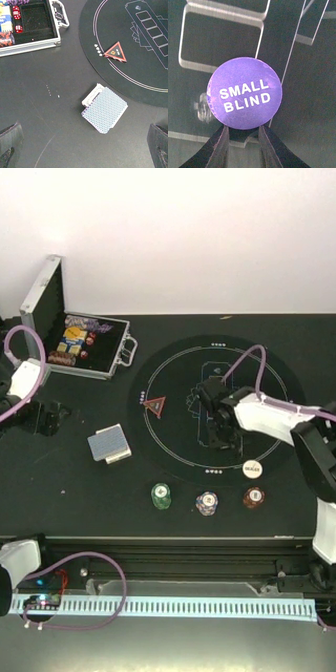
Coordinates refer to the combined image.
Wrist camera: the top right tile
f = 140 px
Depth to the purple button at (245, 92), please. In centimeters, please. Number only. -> 8.2
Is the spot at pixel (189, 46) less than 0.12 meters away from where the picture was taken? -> Yes
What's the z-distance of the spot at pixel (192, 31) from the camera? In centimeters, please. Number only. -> 7.6
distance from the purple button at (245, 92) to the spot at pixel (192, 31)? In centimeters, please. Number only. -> 4.7
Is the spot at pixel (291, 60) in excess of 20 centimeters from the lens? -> No
